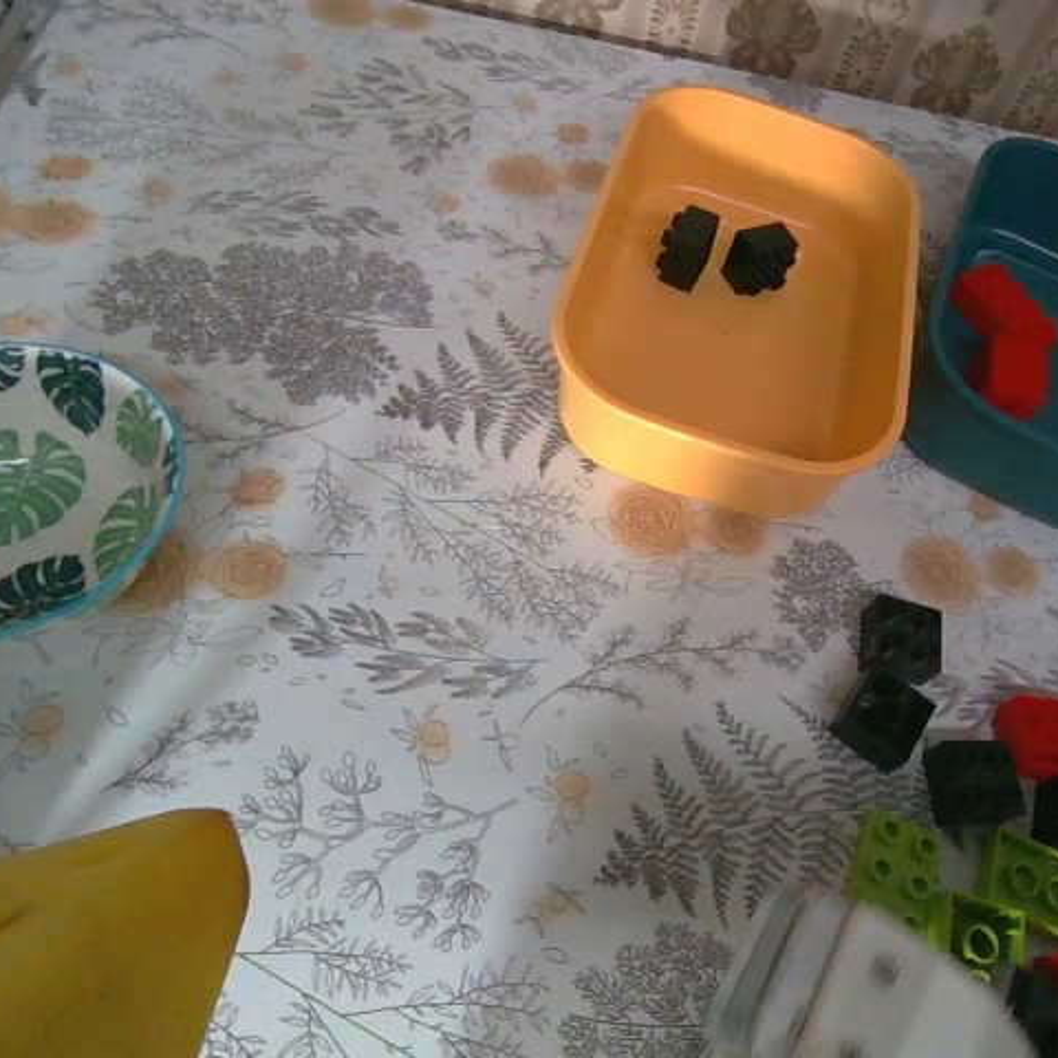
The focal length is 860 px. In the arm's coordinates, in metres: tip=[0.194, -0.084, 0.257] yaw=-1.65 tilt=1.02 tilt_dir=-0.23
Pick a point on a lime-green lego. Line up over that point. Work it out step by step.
Lime-green lego: pixel (1034, 880)
Going straight down, the gripper lands at: (499, 987)
Offset right in the picture ≈ 0.211 m
Offset up in the picture ≈ 0.039 m
Picture right, in the arm's axes = (cos(yaw), sin(yaw)) = (cos(-1.65), sin(-1.65)) = (-0.079, -0.997)
Picture up, in the arm's axes = (-sin(yaw), cos(yaw)) = (0.997, -0.079)
Move = offset right * picture right + offset up * picture up = 0.211 * (-0.079, -0.997) + 0.039 * (0.997, -0.079) = (0.022, -0.213) m
Goal = tip + move = (0.194, -0.084) + (0.022, -0.213) = (0.216, -0.297) m
Distance to move = sqrt(0.022^2 + (-0.213)^2) = 0.214 m
Lined up before moving (within 0.02 m)? 0.214 >= 0.02, so no
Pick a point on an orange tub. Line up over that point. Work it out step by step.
Orange tub: pixel (713, 395)
Going straight down, the gripper lands at: (499, 987)
Offset right in the picture ≈ 0.086 m
Offset up in the picture ≈ 0.274 m
Picture right, in the arm's axes = (cos(yaw), sin(yaw)) = (cos(-1.65), sin(-1.65)) = (-0.079, -0.997)
Picture up, in the arm's axes = (-sin(yaw), cos(yaw)) = (0.997, -0.079)
Move = offset right * picture right + offset up * picture up = 0.086 * (-0.079, -0.997) + 0.274 * (0.997, -0.079) = (0.266, -0.107) m
Goal = tip + move = (0.194, -0.084) + (0.266, -0.107) = (0.460, -0.191) m
Distance to move = sqrt(0.266^2 + (-0.107)^2) = 0.287 m
Lined up before moving (within 0.02 m)? 0.287 >= 0.02, so no
